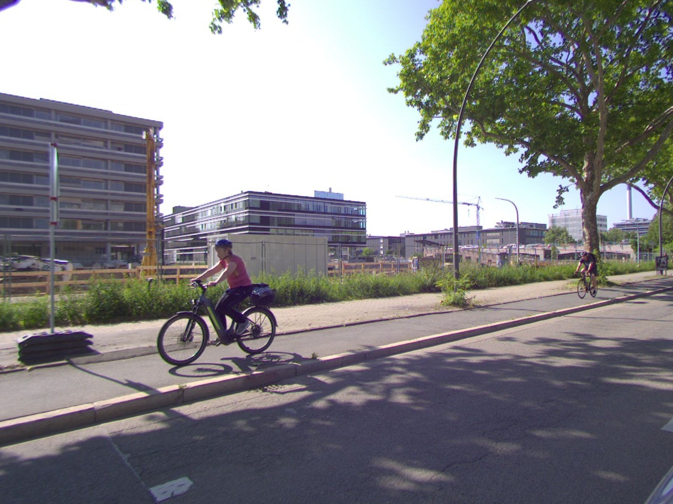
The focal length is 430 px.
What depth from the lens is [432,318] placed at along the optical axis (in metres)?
10.2

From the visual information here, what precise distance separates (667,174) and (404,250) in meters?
39.3

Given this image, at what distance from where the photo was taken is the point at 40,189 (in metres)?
74.9

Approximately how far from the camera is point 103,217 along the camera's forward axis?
3120 inches

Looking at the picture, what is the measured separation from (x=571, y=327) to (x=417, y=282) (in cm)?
780

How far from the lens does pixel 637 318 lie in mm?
10600

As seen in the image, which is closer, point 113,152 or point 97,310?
point 97,310

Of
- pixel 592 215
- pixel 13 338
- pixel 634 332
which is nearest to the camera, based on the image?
pixel 13 338

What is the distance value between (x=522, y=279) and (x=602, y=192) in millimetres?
5560

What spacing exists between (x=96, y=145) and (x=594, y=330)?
89089 mm

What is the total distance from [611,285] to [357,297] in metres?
13.4

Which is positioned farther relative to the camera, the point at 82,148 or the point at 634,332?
the point at 82,148

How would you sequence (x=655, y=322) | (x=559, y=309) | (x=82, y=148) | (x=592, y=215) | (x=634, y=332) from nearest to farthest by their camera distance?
(x=634, y=332) < (x=655, y=322) < (x=559, y=309) < (x=592, y=215) < (x=82, y=148)

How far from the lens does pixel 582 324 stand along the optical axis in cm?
963

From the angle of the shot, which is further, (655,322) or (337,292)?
(337,292)

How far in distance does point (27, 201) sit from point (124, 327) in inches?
3196

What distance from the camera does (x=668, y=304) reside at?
13.4 meters

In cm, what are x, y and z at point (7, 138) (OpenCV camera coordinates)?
(-5343, -1772, 7124)

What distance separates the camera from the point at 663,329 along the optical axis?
8.67 m

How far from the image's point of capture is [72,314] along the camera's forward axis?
9.57 metres

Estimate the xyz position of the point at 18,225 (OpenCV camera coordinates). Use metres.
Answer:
(-52.84, -4.16, 73.17)

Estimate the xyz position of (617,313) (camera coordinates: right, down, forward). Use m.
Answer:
(7.71, 1.63, 11.47)

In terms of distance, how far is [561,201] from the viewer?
22489 millimetres
